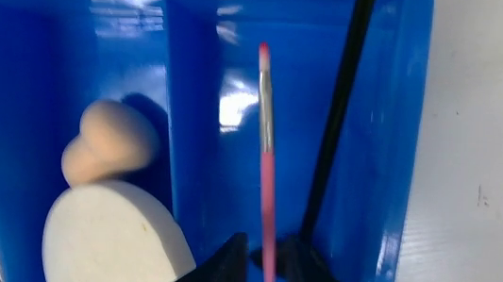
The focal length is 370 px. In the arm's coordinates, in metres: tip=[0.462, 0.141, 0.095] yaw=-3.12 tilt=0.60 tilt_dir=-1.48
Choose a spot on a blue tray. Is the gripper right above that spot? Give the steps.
Blue tray: at (60, 41)
Spot straight below the gripper: (277, 194)
Error right in the image ~ -0.113 m
Error up in the image ~ 0.083 m
Image right, in the arm's axes = (cos(yaw), sin(yaw)) = (cos(-3.12), sin(-3.12)) = (-1.000, -0.022)
Image up, in the arm's axes = (-sin(yaw), cos(yaw)) = (0.022, -1.000)
Move = error right * image right + error up * image up = -0.113 * (-1.000, -0.022) + 0.083 * (0.022, -1.000) = (0.115, -0.081) m
Goal = tip + move = (0.462, 0.141) + (0.115, -0.081) = (0.577, 0.060) m
Length of the move = sqrt(0.115**2 + (-0.081)**2) = 0.141 m
Lined up (within 0.02 m)? 0.141 >= 0.02, so no
